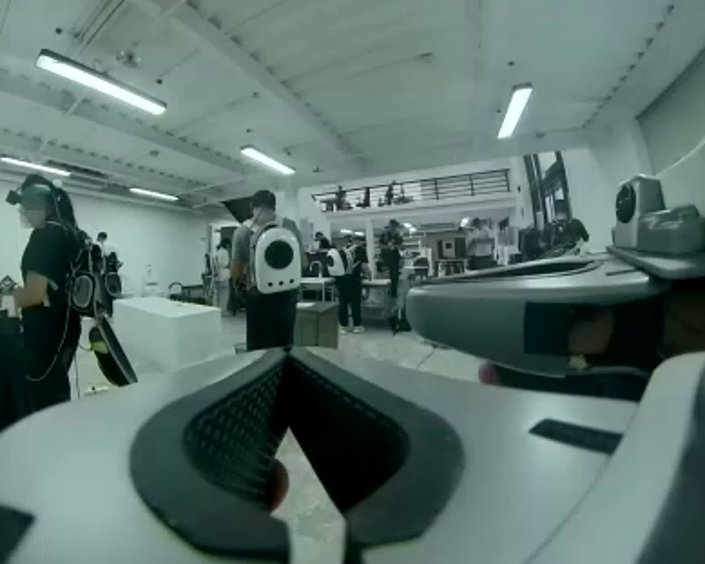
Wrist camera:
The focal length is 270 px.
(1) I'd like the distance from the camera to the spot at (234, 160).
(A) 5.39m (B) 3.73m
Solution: B
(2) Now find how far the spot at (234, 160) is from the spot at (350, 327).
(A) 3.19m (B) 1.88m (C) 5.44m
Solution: A
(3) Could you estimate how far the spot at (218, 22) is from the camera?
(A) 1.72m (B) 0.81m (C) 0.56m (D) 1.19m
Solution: D
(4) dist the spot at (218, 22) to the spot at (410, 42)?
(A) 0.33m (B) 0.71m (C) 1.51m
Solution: C
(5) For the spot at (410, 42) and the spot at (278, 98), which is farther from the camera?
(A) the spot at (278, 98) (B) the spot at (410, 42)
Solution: A
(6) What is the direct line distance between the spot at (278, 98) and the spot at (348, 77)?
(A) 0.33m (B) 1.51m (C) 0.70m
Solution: C
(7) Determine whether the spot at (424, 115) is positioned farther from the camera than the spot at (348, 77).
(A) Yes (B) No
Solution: A
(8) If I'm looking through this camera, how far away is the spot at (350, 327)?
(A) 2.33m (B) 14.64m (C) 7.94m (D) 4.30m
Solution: D
